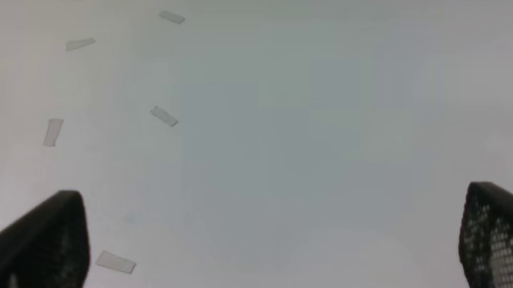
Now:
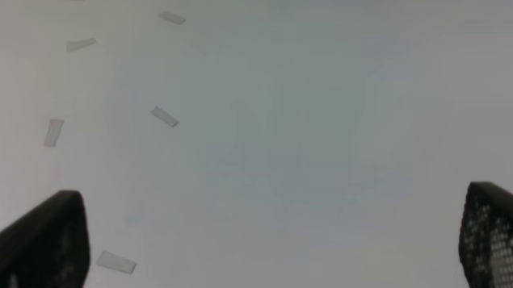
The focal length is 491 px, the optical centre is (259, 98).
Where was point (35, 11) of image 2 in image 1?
[34, 10]
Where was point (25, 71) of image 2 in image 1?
[24, 70]
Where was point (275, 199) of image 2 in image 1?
[275, 199]
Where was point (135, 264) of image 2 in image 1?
[134, 264]
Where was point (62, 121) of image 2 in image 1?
[61, 120]
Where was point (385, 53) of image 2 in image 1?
[385, 53]
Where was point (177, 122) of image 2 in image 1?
[176, 121]
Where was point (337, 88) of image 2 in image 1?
[337, 87]
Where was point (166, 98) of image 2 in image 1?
[166, 97]
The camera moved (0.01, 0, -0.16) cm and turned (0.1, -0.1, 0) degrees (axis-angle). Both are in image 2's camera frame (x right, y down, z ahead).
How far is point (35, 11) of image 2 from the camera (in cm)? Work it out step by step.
Match in image 1: (34, 10)
Lens distortion: small
Without the rotation = (34, 10) rotated by (-0.1, 0.1, 0) degrees = (35, 11)
Parallax in x = 35 - 35 = 0 px, too small to triangulate
Estimated depth ≈ 57.4 cm
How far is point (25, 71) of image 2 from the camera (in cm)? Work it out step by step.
Match in image 1: (24, 70)
Lens distortion: small
Without the rotation = (24, 70) rotated by (-0.1, 0.1, 0) degrees = (25, 71)
Parallax in x = 25 - 25 = 0 px, too small to triangulate
Estimated depth ≈ 51.3 cm
